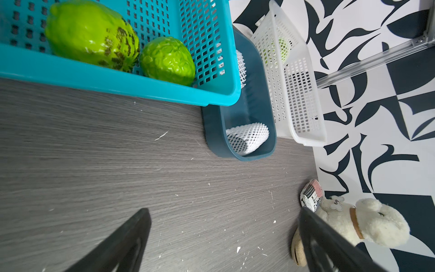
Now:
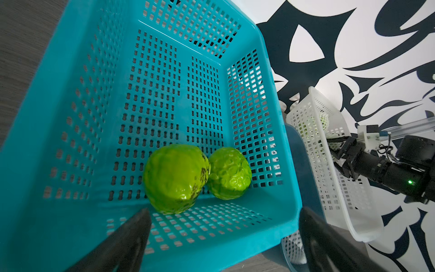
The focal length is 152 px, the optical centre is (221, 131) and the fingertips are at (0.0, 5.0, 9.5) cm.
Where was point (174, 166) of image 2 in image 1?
[75, 9]
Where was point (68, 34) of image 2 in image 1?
out of view
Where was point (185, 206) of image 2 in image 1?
[100, 63]
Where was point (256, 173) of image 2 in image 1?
[202, 70]
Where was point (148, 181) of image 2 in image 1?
[49, 31]
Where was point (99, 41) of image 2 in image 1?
out of view
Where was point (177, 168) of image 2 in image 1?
[80, 12]
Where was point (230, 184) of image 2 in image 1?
[165, 65]
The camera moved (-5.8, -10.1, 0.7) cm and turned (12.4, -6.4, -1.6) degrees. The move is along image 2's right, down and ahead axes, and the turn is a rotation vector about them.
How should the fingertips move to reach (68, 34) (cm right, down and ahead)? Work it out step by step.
In image 1: out of view, so can't triangulate
Depth by eye ≈ 10.3 cm
Right of the camera ≈ -10.4 cm
Down from the camera ≈ -6.1 cm
Offset = (right, down, depth) - fingertips = (-10.4, -6.1, 10.3) - (0.0, 5.0, 9.5) = (-10.4, -11.1, 0.8) cm
Between the fingers? no
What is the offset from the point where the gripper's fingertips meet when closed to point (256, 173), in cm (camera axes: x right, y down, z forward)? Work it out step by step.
In image 1: (202, 70)
Lens distortion: small, but non-square pixels can throw off triangulation
Depth by eye ≈ 24.9 cm
Right of the camera ≈ 5.8 cm
Down from the camera ≈ 6.5 cm
Offset = (right, down, depth) - fingertips = (5.8, 6.5, 24.9) - (0.0, 5.0, 9.5) = (5.8, 1.5, 15.4) cm
Between the fingers? no
